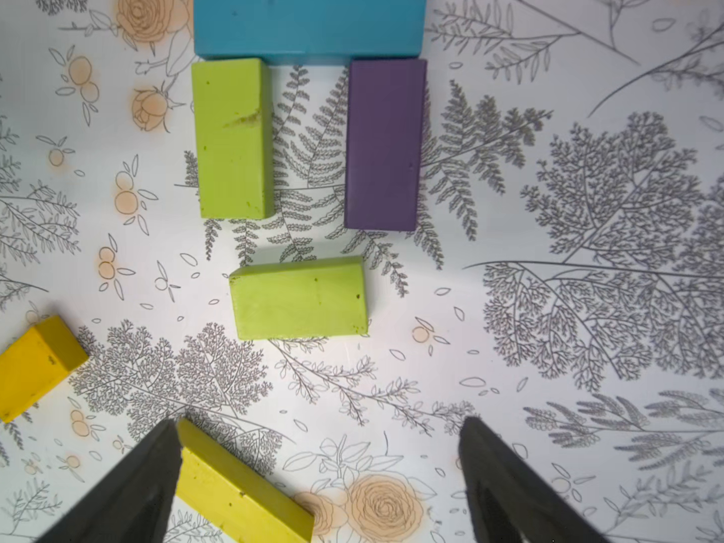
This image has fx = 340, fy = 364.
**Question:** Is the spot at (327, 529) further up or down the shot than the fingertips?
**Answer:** down

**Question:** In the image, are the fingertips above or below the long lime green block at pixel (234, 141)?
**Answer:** below

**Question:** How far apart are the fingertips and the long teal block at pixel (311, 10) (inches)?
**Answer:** 5.3 inches

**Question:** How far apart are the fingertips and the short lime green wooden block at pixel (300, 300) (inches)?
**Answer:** 2.3 inches

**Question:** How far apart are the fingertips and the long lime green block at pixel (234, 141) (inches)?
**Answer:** 4.2 inches

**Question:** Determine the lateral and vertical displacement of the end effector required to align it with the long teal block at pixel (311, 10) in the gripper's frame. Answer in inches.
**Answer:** 0.1 inches left, 4.1 inches up

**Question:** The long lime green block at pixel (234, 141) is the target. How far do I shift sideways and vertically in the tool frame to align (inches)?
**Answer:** 1.4 inches left, 2.4 inches up

